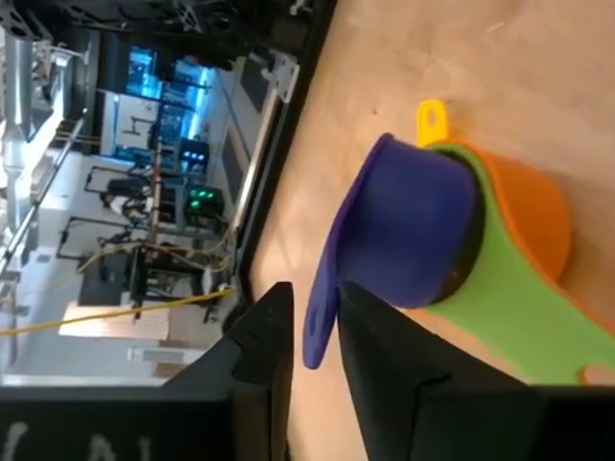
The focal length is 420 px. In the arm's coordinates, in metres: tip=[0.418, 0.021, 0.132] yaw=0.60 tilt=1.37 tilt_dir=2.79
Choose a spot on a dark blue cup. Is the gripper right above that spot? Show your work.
Dark blue cup: pixel (411, 237)
Going straight down, the gripper lands at: (582, 343)
Offset right in the image ≈ -0.013 m
Offset up in the image ≈ 0.039 m
Image right, in the arm's axes = (cos(yaw), sin(yaw)) = (cos(0.60), sin(0.60)) = (0.825, 0.565)
Image up, in the arm's axes = (-sin(yaw), cos(yaw)) = (-0.565, 0.825)
Move = offset right × image right + offset up × image up = -0.013 × (0.825, 0.565) + 0.039 × (-0.565, 0.825) = (-0.033, 0.025) m
Target = tip + move = (0.418, 0.021) + (-0.033, 0.025) = (0.385, 0.046) m
Distance to move = √((-0.033)² + 0.025²) = 0.041 m
Lined up (within 0.02 m)? 0.041 ≥ 0.02, so no
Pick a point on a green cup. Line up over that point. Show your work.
Green cup: pixel (508, 307)
Going straight down, the gripper lands at: (582, 343)
Offset right in the image ≈ -0.015 m
Offset up in the image ≈ 0.017 m
Image right, in the arm's axes = (cos(yaw), sin(yaw)) = (cos(0.60), sin(0.60)) = (0.825, 0.565)
Image up, in the arm's axes = (-sin(yaw), cos(yaw)) = (-0.565, 0.825)
Move = offset right × image right + offset up × image up = -0.015 × (0.825, 0.565) + 0.017 × (-0.565, 0.825) = (-0.022, 0.006) m
Target = tip + move = (0.418, 0.021) + (-0.022, 0.006) = (0.396, 0.027) m
Distance to move = √((-0.022)² + 0.006²) = 0.023 m
Lined up before moving (within 0.02 m)? 0.023 ≥ 0.02, so no
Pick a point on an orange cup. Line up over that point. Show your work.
Orange cup: pixel (540, 219)
Going straight down, the gripper lands at: (582, 343)
Offset right in the image ≈ -0.003 m
Offset up in the image ≈ 0.054 m
Image right, in the arm's axes = (cos(yaw), sin(yaw)) = (cos(0.60), sin(0.60)) = (0.825, 0.565)
Image up, in the arm's axes = (-sin(yaw), cos(yaw)) = (-0.565, 0.825)
Move = offset right × image right + offset up × image up = -0.003 × (0.825, 0.565) + 0.054 × (-0.565, 0.825) = (-0.033, 0.043) m
Target = tip + move = (0.418, 0.021) + (-0.033, 0.043) = (0.385, 0.064) m
Distance to move = √((-0.033)² + 0.043²) = 0.054 m
Lined up before moving (within 0.02 m)? 0.054 ≥ 0.02, so no
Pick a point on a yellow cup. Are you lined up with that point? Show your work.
Yellow cup: pixel (429, 122)
Going straight down, the gripper lands at: (582, 343)
Offset right in the image ≈ -0.052 m
Offset up in the image ≈ 0.168 m
Image right, in the arm's axes = (cos(yaw), sin(yaw)) = (cos(0.60), sin(0.60)) = (0.825, 0.565)
Image up, in the arm's axes = (-sin(yaw), cos(yaw)) = (-0.565, 0.825)
Move = offset right × image right + offset up × image up = -0.052 × (0.825, 0.565) + 0.168 × (-0.565, 0.825) = (-0.138, 0.109) m
Target = tip + move = (0.418, 0.021) + (-0.138, 0.109) = (0.280, 0.130) m
Distance to move = √((-0.138)² + 0.109²) = 0.176 m
Lined up (within 0.02 m)? 0.176 ≥ 0.02, so no
